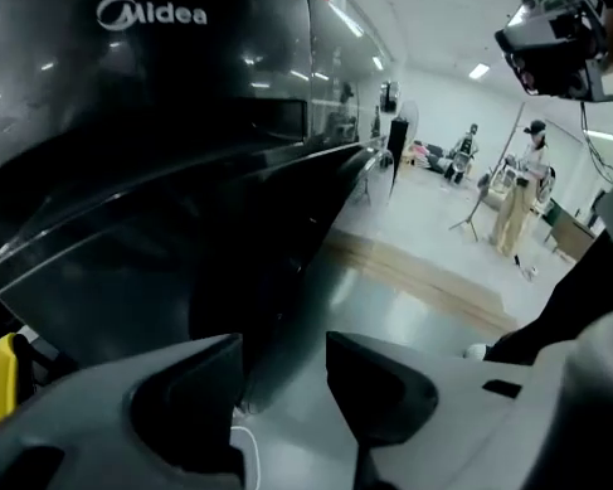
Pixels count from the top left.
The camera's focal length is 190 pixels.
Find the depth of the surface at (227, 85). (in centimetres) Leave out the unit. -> 8.0
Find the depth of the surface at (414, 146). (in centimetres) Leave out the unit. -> 355.5
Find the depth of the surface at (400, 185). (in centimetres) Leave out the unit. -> 274.5
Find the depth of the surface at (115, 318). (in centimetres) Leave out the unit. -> 7.8
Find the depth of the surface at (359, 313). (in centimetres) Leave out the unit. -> 89.0
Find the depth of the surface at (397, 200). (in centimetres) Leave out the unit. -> 233.0
